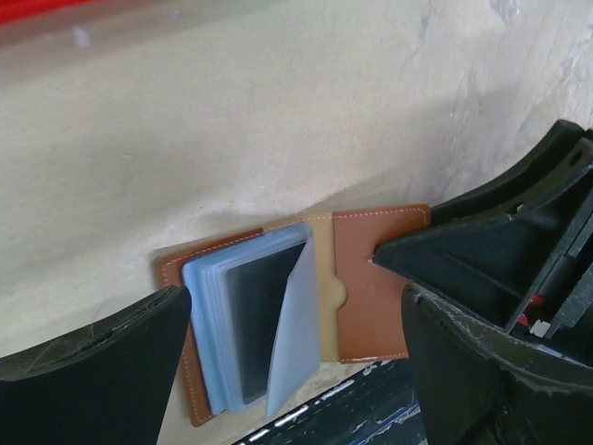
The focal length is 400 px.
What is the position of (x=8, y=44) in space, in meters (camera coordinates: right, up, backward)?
(-0.099, 0.062, -0.142)

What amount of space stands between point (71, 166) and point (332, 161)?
0.426 feet

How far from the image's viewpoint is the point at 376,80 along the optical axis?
0.757 ft

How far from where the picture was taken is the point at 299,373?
0.22m

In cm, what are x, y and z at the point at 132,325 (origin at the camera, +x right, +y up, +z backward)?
(-4.1, -2.6, -10.2)

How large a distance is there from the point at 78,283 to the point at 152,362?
8.2 centimetres

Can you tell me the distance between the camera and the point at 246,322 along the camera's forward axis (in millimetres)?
209

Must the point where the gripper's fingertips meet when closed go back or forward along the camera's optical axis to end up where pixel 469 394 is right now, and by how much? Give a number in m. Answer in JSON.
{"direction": "back", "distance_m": 0.064}

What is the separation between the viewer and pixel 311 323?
0.23 meters

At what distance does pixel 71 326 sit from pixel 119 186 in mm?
66

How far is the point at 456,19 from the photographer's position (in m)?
0.25

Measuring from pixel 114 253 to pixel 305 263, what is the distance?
0.10m

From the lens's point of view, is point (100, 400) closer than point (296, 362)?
Yes

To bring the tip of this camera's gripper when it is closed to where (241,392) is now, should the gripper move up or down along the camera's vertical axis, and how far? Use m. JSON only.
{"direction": "down", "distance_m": 0.067}

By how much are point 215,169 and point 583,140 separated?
0.17 meters

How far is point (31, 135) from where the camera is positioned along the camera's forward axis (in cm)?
15.2

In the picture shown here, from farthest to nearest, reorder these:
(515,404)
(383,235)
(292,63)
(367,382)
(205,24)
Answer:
(367,382) → (383,235) → (292,63) → (205,24) → (515,404)

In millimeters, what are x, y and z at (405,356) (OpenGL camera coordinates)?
(71, -87, -254)

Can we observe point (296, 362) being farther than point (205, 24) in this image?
Yes

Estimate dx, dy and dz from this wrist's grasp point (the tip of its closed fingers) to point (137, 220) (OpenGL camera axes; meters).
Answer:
(-0.070, 0.027, -0.033)

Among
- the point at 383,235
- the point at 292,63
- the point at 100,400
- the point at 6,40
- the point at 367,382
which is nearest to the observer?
the point at 100,400

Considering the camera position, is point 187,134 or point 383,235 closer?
point 187,134

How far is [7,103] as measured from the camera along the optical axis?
0.15 metres

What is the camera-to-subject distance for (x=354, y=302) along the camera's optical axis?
0.784 feet

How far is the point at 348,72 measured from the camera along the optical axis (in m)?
0.22

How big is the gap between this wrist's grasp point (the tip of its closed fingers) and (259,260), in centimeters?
6.0

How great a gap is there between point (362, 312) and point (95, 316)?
0.14 m
